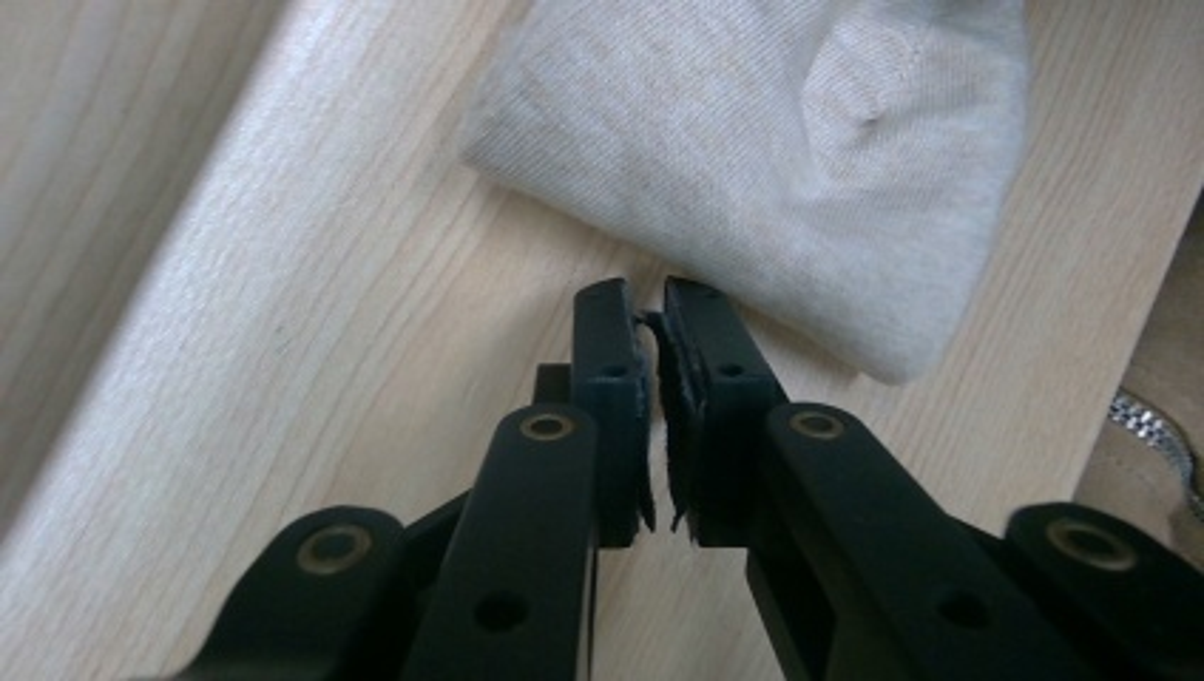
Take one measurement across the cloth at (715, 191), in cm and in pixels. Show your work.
Physical size ≈ 7.6 cm
Opposite edges: (523, 191), (1003, 191)
Size in the image = 1003 − 523 = 480 px
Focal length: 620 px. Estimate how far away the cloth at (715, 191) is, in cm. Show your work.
Depth = focal length × physical size / size in the image = 620 × 7.6 / 480 = 9.8 cm
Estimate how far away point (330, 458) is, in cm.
10.2
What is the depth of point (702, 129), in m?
0.09
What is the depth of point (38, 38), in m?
0.09
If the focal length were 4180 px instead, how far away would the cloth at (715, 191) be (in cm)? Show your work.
Depth = focal length × physical size / size in the image = 4180 × 7.6 / 480 = 66.2 cm
